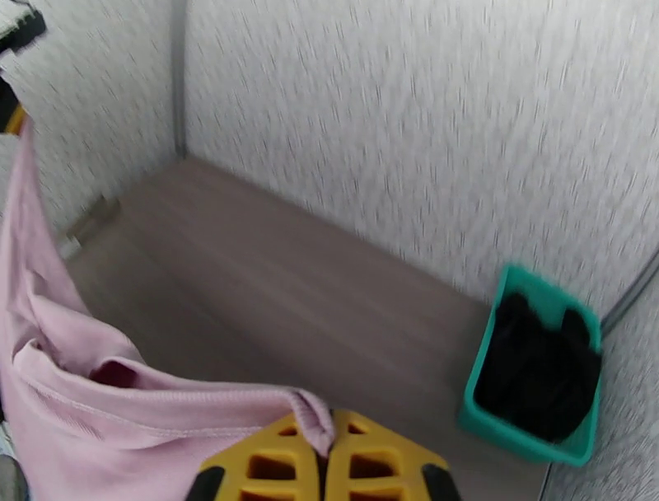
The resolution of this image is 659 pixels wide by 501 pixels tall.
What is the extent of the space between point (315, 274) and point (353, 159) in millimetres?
245

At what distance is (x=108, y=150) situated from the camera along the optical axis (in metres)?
0.72

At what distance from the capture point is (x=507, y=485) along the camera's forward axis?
379mm

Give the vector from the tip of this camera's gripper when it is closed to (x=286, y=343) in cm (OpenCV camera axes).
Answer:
(-6.6, 8.9, 44.2)

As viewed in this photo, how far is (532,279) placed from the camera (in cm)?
57.9

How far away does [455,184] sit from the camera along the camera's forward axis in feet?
1.97

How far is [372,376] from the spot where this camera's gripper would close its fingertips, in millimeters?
448

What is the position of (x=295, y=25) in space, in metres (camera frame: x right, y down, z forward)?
(-0.064, -0.461, 0.579)

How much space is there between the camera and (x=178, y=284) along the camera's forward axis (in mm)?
577

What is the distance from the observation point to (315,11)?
0.54m

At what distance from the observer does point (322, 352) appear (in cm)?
53.1

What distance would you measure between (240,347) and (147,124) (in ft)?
2.20

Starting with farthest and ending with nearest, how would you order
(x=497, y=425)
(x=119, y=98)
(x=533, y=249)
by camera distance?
(x=119, y=98), (x=533, y=249), (x=497, y=425)

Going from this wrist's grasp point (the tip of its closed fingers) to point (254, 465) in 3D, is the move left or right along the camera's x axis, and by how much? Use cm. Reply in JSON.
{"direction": "left", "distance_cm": 1.9}

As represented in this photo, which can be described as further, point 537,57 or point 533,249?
point 533,249

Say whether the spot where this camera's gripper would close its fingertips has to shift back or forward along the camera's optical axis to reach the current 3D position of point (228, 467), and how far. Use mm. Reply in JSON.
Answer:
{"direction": "back", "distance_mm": 30}

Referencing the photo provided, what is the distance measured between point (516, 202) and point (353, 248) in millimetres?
340

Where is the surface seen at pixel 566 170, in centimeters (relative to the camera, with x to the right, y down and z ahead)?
(40.7, -14.4, 46.4)

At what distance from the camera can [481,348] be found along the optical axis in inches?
17.57

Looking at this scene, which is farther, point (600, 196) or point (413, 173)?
point (413, 173)

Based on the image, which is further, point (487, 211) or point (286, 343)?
point (487, 211)

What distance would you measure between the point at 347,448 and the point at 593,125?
0.59 metres

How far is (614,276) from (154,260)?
2.947 ft

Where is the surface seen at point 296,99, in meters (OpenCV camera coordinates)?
(-0.063, -0.327, 0.676)

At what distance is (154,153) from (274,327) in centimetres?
65.6

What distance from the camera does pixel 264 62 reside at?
2.170 feet

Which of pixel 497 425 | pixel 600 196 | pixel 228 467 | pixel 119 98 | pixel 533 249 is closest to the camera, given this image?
pixel 228 467
